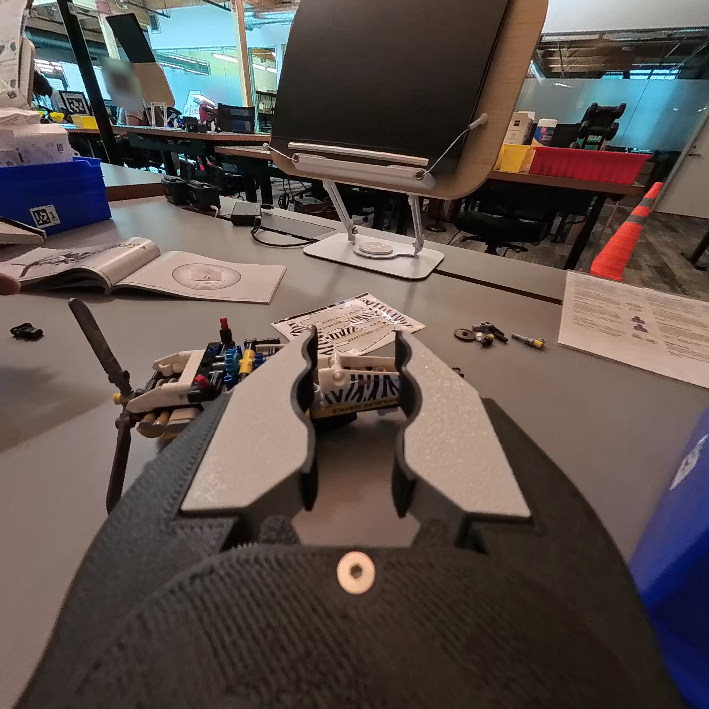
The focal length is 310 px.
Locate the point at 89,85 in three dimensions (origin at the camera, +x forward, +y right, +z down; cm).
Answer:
(127.4, -106.2, -108.1)

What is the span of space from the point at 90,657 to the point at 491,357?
33.1 centimetres

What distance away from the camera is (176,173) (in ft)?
10.092

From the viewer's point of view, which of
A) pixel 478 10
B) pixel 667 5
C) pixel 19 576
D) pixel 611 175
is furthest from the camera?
pixel 667 5

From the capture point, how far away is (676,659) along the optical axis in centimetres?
9.4

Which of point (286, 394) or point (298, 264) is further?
point (298, 264)

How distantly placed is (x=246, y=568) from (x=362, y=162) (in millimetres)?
474

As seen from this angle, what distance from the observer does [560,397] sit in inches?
10.74

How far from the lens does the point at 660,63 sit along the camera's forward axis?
4.813 m

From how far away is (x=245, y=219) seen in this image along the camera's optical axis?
0.662 meters

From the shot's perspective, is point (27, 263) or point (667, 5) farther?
point (667, 5)

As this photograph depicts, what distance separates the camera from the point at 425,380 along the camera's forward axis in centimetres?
9.9

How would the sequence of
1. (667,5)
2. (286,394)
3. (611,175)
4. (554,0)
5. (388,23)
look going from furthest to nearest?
1. (554,0)
2. (667,5)
3. (611,175)
4. (388,23)
5. (286,394)

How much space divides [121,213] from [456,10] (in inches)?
27.40

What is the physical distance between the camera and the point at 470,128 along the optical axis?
1.168 ft

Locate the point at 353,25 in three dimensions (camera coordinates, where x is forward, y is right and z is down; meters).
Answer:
(0.412, -0.001, -0.430)

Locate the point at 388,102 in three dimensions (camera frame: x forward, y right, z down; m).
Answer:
(0.395, 0.044, -0.317)

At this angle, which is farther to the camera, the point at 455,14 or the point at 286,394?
the point at 455,14

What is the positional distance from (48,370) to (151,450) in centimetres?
14.4

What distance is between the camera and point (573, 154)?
128.4 centimetres

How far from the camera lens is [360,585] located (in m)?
0.052

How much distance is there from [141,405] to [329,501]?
0.122 m

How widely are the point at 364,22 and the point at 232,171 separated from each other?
9.367 ft
